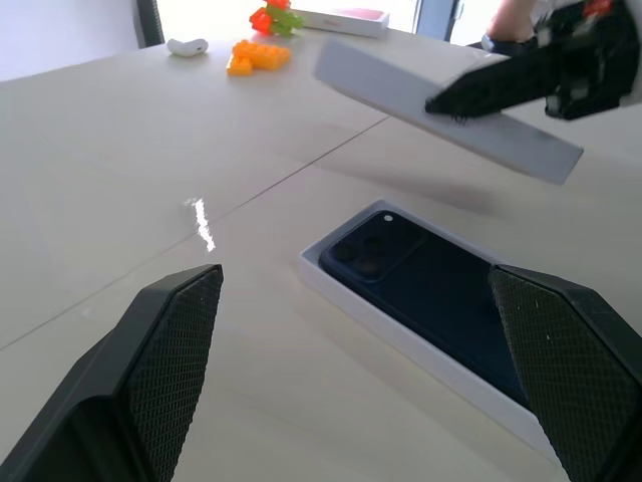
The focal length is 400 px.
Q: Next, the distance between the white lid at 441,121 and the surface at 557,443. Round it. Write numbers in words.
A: Twenty-three centimetres
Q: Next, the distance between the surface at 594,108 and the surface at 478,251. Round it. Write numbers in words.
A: Ten centimetres
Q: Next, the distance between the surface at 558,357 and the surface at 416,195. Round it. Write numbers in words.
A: Twenty-seven centimetres
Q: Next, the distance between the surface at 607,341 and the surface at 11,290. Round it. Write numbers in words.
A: Twenty-nine centimetres
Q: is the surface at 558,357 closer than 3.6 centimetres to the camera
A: Nope
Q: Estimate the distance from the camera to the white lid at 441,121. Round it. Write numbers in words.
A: Twenty-six centimetres
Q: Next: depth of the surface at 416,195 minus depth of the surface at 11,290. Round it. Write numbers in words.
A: Nine centimetres
